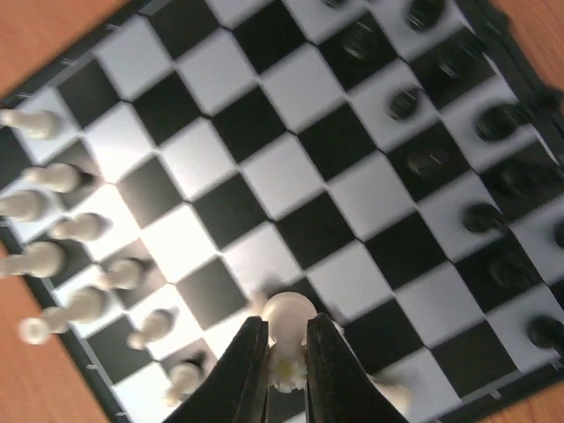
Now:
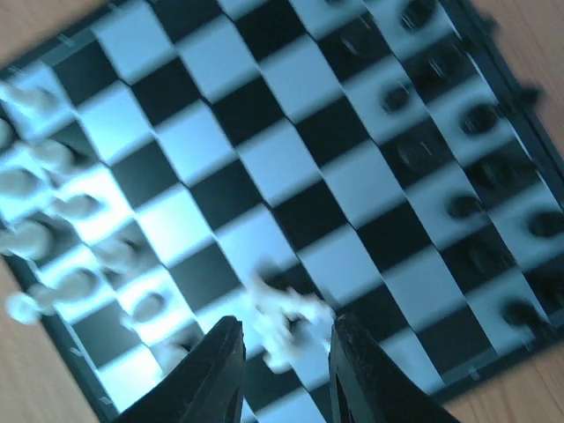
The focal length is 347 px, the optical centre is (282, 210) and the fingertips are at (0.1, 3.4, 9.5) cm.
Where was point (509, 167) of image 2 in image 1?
[532, 174]
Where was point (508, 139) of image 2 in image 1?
[529, 143]
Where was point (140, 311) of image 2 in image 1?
[148, 330]
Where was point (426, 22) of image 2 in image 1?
[435, 19]
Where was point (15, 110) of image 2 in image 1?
[23, 134]
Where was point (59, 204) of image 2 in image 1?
[68, 224]
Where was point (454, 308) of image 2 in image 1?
[473, 326]
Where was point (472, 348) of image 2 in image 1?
[494, 368]
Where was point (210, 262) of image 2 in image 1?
[216, 278]
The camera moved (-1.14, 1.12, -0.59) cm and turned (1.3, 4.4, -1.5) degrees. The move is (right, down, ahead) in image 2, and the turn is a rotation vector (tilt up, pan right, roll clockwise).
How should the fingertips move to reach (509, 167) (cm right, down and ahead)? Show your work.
Same point in image 1: (532, 174)
Lens distortion: small
Corrected for the turn = (532, 174) rotated by (-1.3, -4.4, 1.5) degrees = (494, 189)
Parallax in y = 189 − 167 = 22 px
Pixels from centre = 189 − 210 = -21 px
Depth = (focal length × move down − pixels from centre × move ahead) / parallax = (347 × 1.12 − (-21) × (-0.59)) / 22 = (388.64 − 12.39) / 22 = 376.25 / 22 = 17.1 cm
Right of the camera ≈ 11.4 cm
Down from the camera ≈ -2.1 cm
Offset = (right, down, depth) − fingertips = (11.4, -2.1, 17.1) − (0.1, 3.4, 9.5) = (11.3, -5.5, 7.6) cm
Between the fingers? no
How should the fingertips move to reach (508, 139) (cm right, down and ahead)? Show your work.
Same point in image 1: (529, 143)
Lens distortion: small
Corrected for the turn = (529, 143) rotated by (-1.3, -4.4, 1.5) degrees = (491, 160)
Parallax in y = 160 − 139 = 21 px
Pixels from centre = 160 − 210 = -50 px
Depth = (focal length × move down − pixels from centre × move ahead) / parallax = (347 × 1.12 − (-50) × (-0.59)) / 21 = (388.64 − 29.5) / 21 = 359.14 / 21 = 17.1 cm
Right of the camera ≈ 11.3 cm
Down from the camera ≈ -3.6 cm
Offset = (right, down, depth) − fingertips = (11.3, -3.6, 17.1) − (0.1, 3.4, 9.5) = (11.2, -7.0, 7.6) cm
Between the fingers? no
